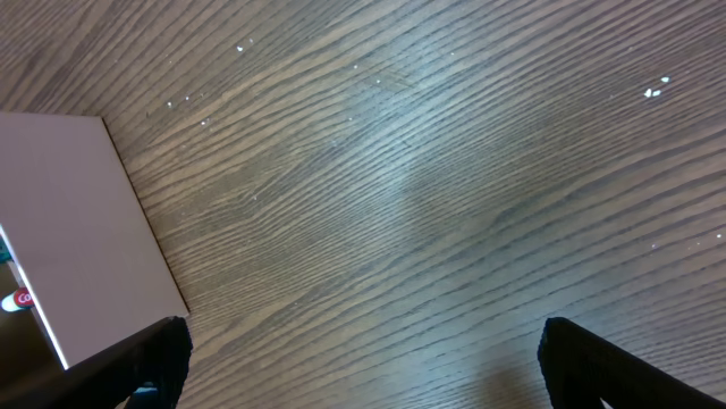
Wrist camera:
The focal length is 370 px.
Q: The box seen at (x=79, y=227): left or right of the hand?
A: left
Q: How far in the gripper's pointing direction does the box seen at (x=79, y=227) lie beyond the fingertips?
A: 15.4 cm
